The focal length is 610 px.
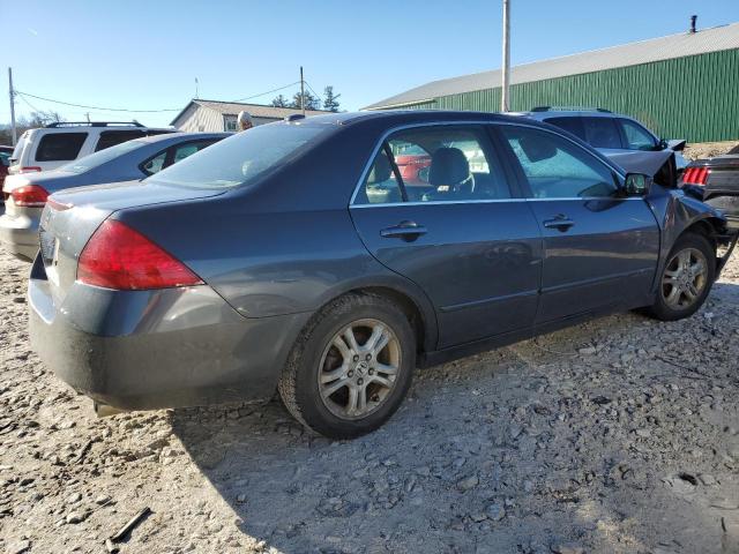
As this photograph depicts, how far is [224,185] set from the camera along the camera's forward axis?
9.43ft

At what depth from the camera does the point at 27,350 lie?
4352 mm

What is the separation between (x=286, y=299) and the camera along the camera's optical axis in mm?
2656

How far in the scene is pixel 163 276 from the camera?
2402 mm

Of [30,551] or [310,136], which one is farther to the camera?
[310,136]

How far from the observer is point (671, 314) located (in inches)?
185

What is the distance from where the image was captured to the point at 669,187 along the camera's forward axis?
15.7ft

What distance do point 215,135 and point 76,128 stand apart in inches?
131

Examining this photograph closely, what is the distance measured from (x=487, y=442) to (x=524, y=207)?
1.38m

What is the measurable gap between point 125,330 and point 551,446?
2.02 meters

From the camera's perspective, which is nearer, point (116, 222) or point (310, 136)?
point (116, 222)

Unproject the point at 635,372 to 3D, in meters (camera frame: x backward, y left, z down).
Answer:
(-3.84, -1.67, 0.60)

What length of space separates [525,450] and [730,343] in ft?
7.38

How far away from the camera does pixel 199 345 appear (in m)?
2.50

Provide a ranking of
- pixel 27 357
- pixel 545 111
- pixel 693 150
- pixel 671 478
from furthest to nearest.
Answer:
pixel 693 150
pixel 545 111
pixel 27 357
pixel 671 478

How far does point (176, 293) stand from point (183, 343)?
0.21 m

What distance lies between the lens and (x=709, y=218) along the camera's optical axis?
4.83 metres

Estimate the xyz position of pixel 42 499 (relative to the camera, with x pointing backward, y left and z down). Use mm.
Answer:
(-2615, 1396, 948)

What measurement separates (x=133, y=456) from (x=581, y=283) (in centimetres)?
276

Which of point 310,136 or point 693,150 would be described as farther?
point 693,150

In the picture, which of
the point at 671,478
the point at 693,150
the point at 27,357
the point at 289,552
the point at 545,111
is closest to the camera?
the point at 289,552

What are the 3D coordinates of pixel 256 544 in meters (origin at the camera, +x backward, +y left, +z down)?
(-2.33, 0.43, 1.01)

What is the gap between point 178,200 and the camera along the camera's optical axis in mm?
2637
